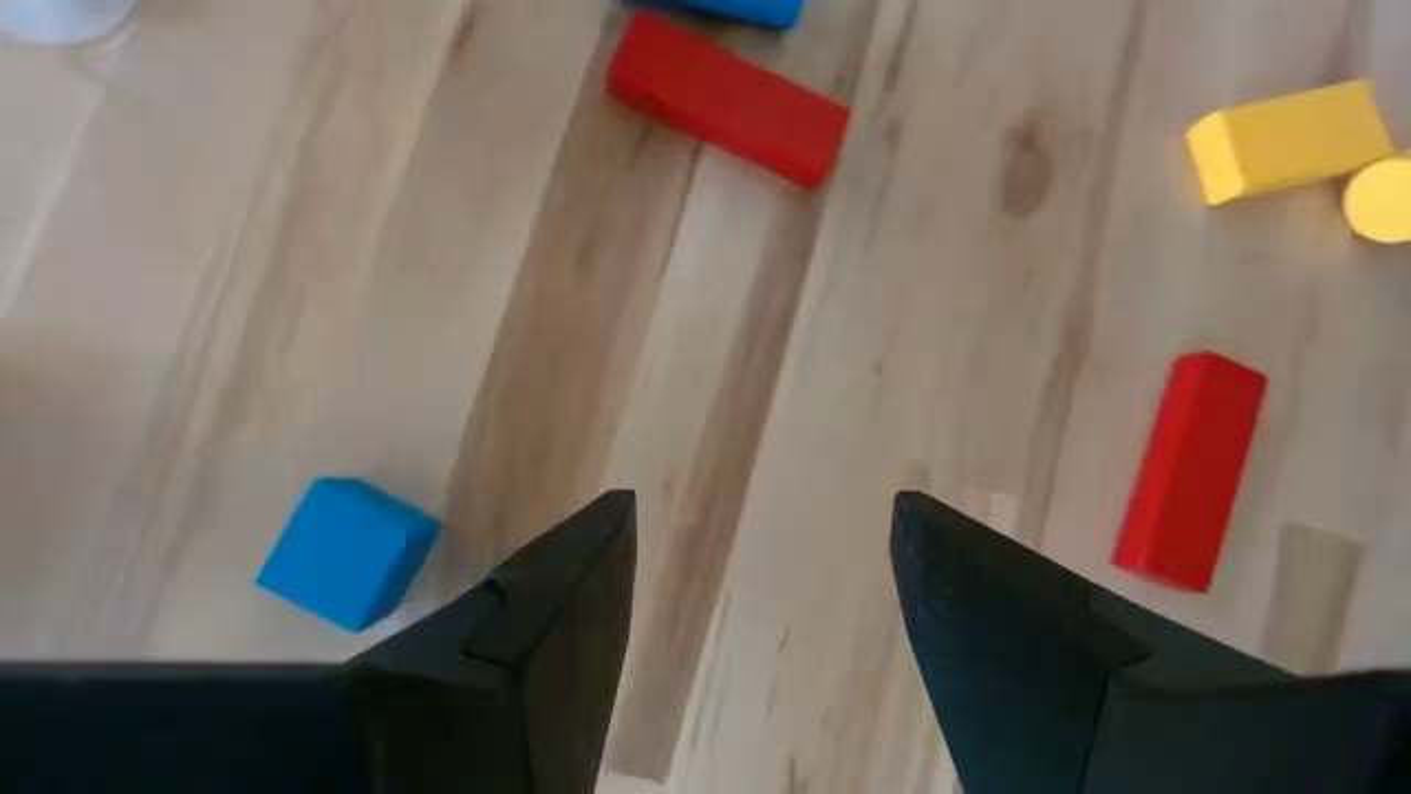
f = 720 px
1. Suppose a haze effect is added that grows stronger toward the top of the picture; which of the red block at (677, 78) or the blue block at (345, 561) looks hazier?
1) the blue block
2) the red block
2
2. Say the blue block at (345, 561) is blown leftward. Does it drift toward the edge or the middle of the image?
1) the middle
2) the edge
2
3. To tow the blue block at (345, 561) farther from the yellow block at (1286, 142), which way should the robot drag it, right or left?
1) left
2) right
1
4. Placing cropped thumbnails of the red block at (677, 78) and the yellow block at (1286, 142) side by side in their original left-to-right order, which would be at the right end, the yellow block at (1286, 142) or the red block at (677, 78)?
1) the yellow block
2) the red block
1
